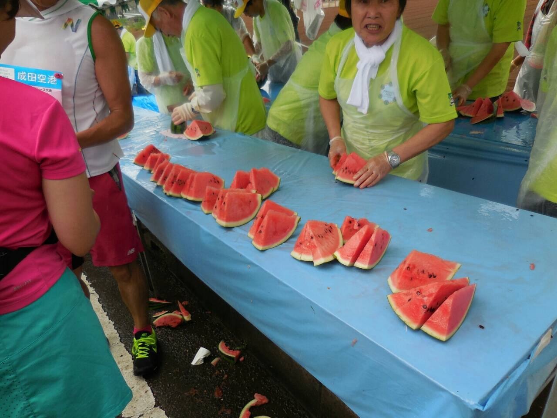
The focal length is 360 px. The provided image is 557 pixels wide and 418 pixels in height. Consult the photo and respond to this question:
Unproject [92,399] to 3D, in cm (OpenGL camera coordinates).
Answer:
(-71, -73, -137)

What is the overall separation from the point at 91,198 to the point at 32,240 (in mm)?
230

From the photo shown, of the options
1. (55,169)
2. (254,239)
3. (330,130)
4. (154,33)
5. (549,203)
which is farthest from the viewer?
(154,33)

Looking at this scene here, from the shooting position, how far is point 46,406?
1259mm

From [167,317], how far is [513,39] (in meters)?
4.01

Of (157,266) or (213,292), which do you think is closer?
(213,292)

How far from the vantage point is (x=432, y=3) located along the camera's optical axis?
1160cm

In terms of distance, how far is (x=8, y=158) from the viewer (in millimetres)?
1033

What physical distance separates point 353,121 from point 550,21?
3384 millimetres

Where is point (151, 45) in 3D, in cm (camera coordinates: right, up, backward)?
(-162, 209, -455)

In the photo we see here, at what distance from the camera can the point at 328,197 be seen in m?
2.09

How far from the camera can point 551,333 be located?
47.0 inches

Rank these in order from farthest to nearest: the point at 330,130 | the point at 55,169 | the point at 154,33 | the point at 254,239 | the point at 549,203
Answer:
the point at 154,33 → the point at 330,130 → the point at 549,203 → the point at 254,239 → the point at 55,169

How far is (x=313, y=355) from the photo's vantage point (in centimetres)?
147

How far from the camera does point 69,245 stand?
127 centimetres

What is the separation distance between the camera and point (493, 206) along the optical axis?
1870 millimetres

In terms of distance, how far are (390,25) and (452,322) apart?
1701 mm

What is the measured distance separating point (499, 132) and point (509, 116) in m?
0.54

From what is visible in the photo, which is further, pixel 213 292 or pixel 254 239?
pixel 213 292

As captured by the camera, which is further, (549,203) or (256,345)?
(256,345)

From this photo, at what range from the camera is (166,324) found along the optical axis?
9.89 feet

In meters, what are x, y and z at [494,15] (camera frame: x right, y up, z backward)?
(2.03, 1.82, -3.36)

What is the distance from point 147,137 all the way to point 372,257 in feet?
9.14
